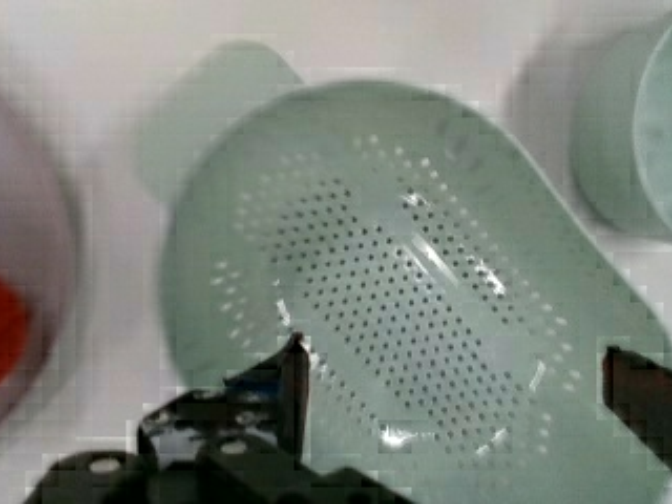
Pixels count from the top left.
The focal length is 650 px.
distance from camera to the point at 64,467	9.6 cm
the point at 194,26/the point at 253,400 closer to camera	The point at 253,400
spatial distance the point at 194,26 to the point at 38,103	8.5 cm
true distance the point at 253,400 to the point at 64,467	3.5 cm
